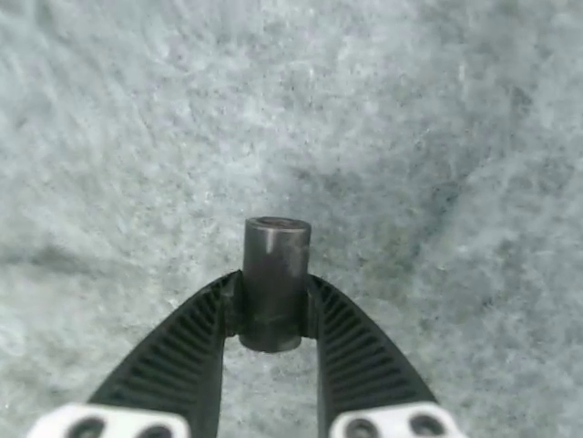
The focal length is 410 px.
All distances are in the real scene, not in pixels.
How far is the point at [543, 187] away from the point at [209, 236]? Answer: 11.3 centimeters
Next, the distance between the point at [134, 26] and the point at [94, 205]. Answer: 5.9 centimeters
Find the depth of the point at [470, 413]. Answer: 14.6 centimeters
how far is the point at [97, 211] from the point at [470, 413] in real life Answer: 14.6 centimeters
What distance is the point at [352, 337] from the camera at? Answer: 9.8 centimeters
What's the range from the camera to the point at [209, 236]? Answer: 13.9 centimeters
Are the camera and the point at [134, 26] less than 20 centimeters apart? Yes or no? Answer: yes
